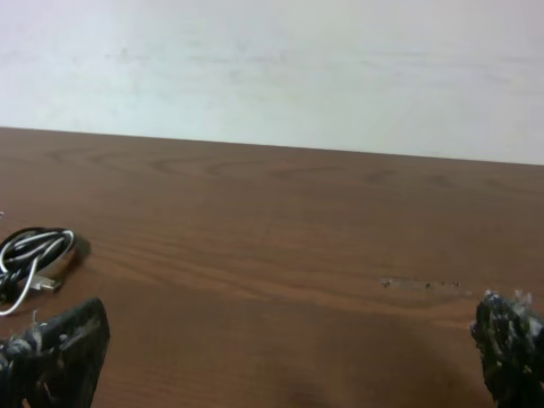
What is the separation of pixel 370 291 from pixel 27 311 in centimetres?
30.4

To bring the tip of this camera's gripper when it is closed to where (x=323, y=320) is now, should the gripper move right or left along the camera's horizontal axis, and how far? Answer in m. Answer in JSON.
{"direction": "right", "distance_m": 0.040}

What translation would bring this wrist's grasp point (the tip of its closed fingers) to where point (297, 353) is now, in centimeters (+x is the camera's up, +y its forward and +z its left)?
(-8.0, 18.7, -1.7)

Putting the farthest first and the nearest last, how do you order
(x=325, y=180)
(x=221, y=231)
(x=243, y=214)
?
1. (x=325, y=180)
2. (x=243, y=214)
3. (x=221, y=231)

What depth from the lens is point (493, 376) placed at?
7.9cm

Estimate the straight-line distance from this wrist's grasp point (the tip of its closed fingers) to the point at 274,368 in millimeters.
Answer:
196

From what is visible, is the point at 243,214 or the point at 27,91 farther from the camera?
the point at 27,91

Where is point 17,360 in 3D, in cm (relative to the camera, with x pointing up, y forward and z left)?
(-3.0, 7.0, 4.8)

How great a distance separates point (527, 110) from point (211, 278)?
0.478m

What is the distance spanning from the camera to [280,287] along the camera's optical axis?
0.341 meters

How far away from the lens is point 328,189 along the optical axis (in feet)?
1.607

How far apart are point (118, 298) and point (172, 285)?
4.8cm

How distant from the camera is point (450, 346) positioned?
0.278 metres

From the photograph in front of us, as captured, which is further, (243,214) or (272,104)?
(272,104)

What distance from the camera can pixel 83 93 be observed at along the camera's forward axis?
0.664 m

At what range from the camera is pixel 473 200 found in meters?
0.453

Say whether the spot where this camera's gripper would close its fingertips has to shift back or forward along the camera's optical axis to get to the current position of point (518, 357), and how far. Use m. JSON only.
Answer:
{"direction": "back", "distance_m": 0.024}

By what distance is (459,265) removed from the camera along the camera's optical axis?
0.354m

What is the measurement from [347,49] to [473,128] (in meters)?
0.217

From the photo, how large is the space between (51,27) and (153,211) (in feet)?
1.315

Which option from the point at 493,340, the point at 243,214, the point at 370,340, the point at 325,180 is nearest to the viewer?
the point at 493,340

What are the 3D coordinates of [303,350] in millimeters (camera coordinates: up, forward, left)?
(-113, 282, -24)

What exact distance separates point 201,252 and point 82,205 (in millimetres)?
197

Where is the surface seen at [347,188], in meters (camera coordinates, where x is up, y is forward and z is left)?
(0.021, 0.491, -0.102)

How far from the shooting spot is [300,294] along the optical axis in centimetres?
33.3

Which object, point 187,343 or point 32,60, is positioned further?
point 32,60

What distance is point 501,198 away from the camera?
0.453m
